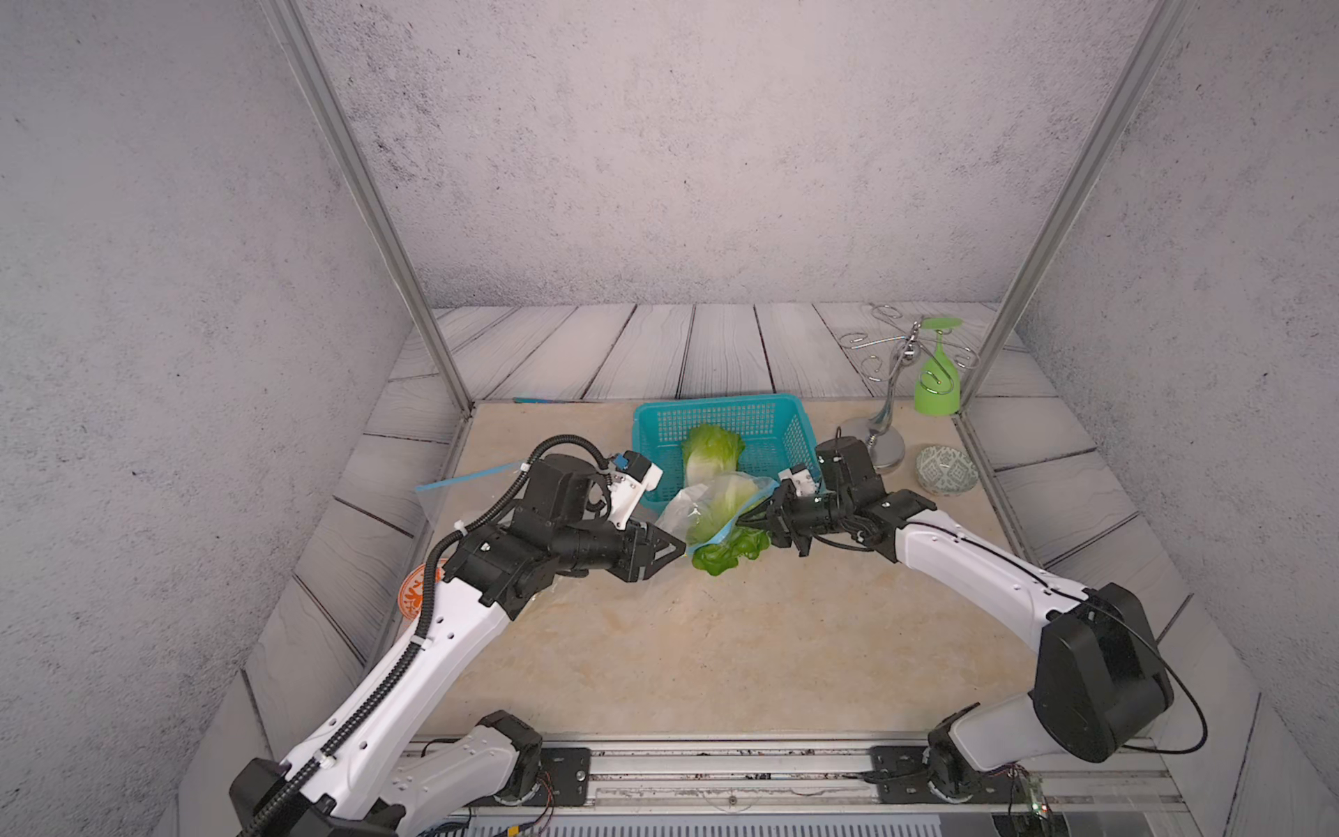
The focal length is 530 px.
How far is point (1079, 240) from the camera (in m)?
0.906
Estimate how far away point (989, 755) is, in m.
0.599
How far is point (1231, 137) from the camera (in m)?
0.646
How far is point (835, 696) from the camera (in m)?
0.822
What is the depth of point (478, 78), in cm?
78.4
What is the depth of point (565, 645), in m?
0.876
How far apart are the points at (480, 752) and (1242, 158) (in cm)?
113.8
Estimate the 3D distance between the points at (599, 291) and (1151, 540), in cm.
100.7
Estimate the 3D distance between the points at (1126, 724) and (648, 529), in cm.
46.7
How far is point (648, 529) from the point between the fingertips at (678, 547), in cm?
8.3
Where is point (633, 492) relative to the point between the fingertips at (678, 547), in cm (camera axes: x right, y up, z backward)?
-5.3, 7.9, 5.9
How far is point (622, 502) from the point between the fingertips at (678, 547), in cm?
11.2
